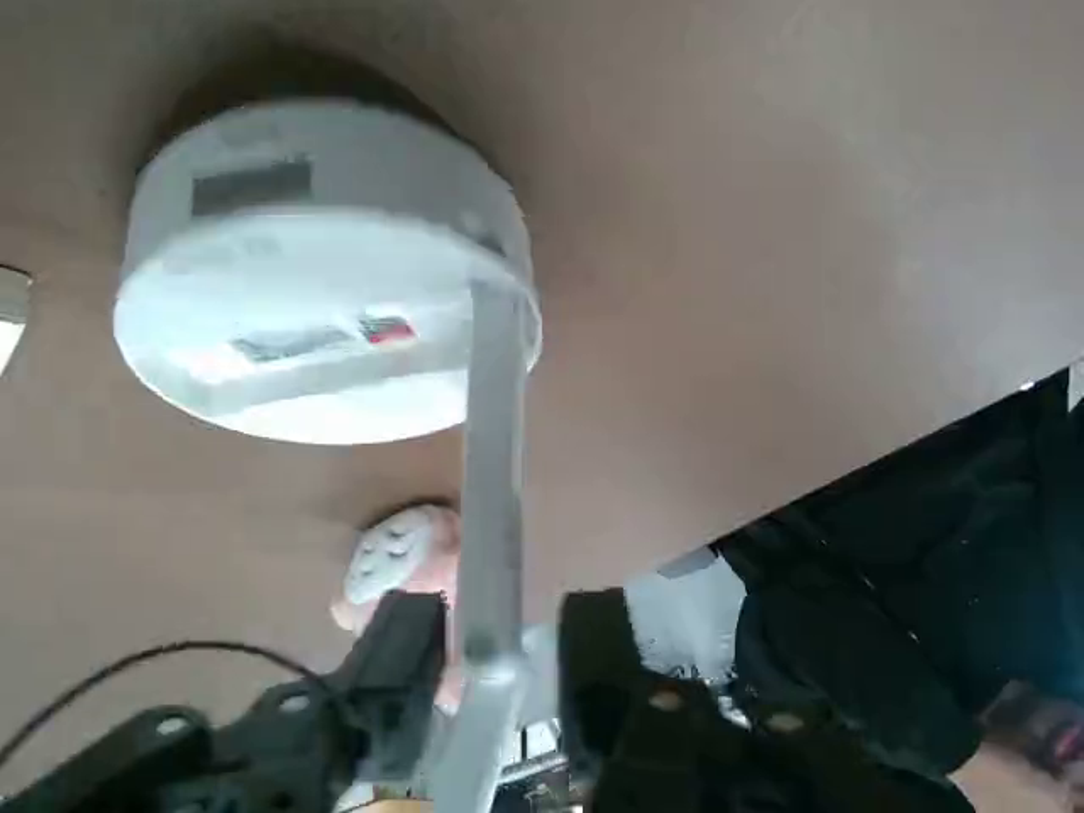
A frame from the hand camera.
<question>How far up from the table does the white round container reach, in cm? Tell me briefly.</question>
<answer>I'd say 5.3 cm.</answer>
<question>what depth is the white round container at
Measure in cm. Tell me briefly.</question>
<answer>15.1 cm.</answer>
